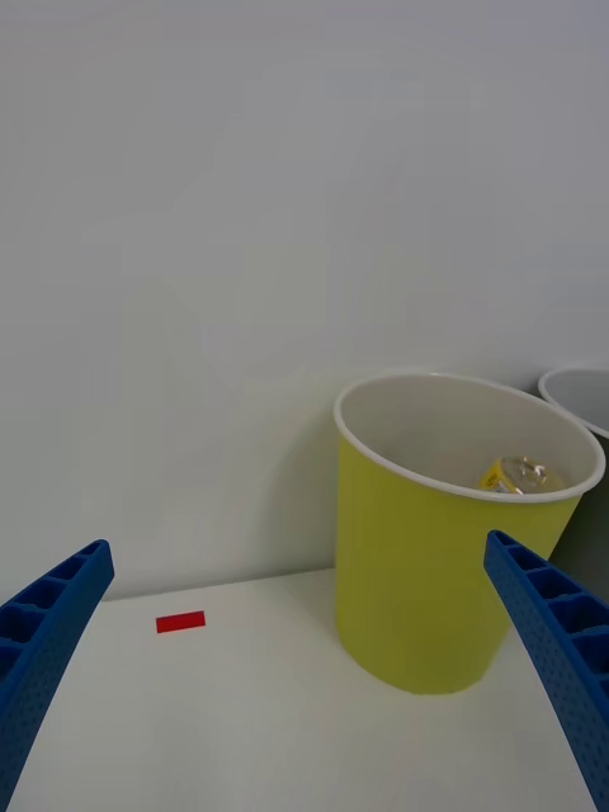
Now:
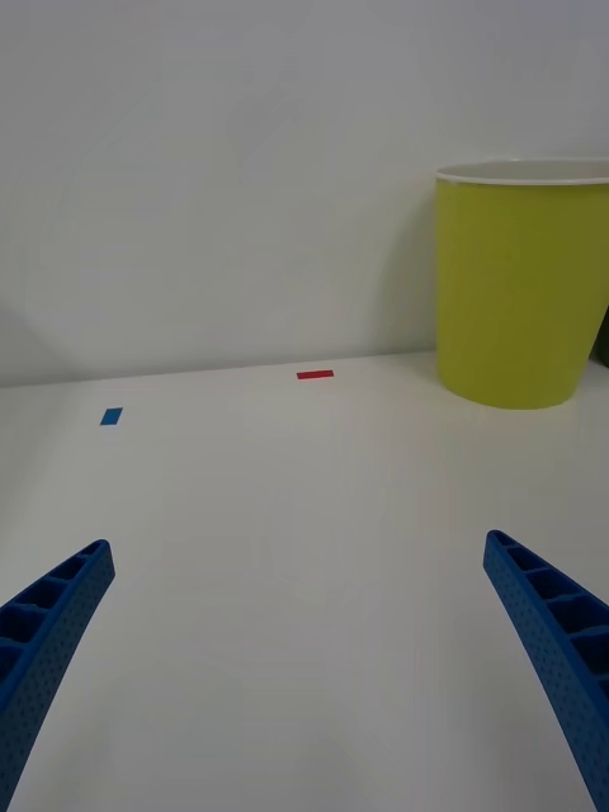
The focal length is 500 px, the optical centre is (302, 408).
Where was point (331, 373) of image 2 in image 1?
[202, 619]
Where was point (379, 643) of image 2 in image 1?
out of view
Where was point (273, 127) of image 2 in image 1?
[127, 333]
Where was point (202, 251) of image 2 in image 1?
[22, 474]
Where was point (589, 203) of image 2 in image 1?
[530, 518]
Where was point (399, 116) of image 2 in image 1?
[294, 326]
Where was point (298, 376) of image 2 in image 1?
[158, 625]
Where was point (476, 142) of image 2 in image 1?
[384, 357]
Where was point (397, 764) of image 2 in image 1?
out of view
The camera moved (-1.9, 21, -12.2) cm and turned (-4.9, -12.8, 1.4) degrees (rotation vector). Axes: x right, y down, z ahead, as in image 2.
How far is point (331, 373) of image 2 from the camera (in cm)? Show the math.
Match in image 1: (202, 619)
Lens distortion: small
Corrected for the turn = (202, 619) rotated by (4.9, 12.8, -1.4) degrees = (321, 568)
Parallax in y = 568 - 373 = 195 px
Pixels from centre = 568 - 408 = 160 px
Depth = (focal length · move down - pixels from centre · move ahead) / parallax = (500 · 21 - 160 · (-12.2)) / 195 = (10500 - (-1952)) / 195 = 12452 / 195 = 63.9 cm
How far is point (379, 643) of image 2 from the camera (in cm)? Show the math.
Match in image 1: out of view, so can't triangulate
Depth by eye ≈ 30.1 cm
